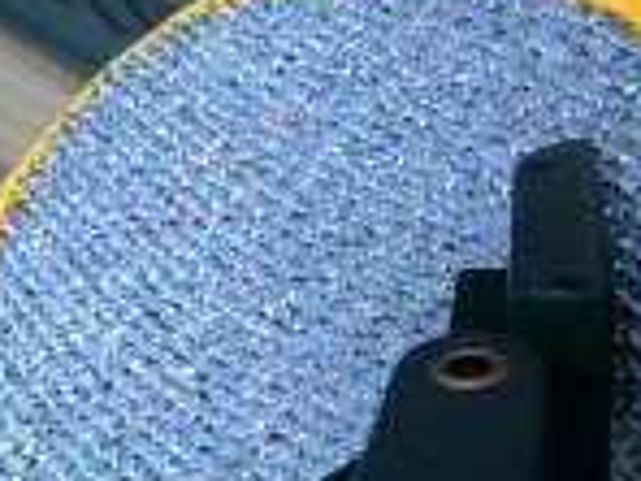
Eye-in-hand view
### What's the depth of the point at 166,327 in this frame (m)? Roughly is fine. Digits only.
0.11

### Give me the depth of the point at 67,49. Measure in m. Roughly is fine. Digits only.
0.34

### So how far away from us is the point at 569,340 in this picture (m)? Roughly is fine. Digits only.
0.07

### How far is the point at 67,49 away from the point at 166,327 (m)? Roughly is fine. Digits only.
0.25

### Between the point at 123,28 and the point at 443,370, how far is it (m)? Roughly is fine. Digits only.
0.28

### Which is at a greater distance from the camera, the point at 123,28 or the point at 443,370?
point at 123,28

